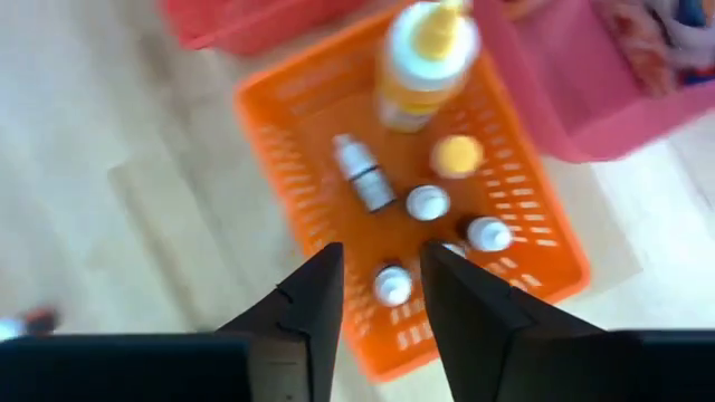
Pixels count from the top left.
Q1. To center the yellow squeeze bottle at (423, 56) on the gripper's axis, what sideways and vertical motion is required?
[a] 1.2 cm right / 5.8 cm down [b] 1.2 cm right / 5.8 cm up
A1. b

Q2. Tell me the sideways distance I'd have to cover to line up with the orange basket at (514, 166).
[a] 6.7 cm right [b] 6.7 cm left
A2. a

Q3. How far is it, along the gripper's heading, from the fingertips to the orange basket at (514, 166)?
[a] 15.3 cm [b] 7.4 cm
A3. b

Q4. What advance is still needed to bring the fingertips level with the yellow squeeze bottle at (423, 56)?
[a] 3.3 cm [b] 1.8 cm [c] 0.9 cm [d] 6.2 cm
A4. a

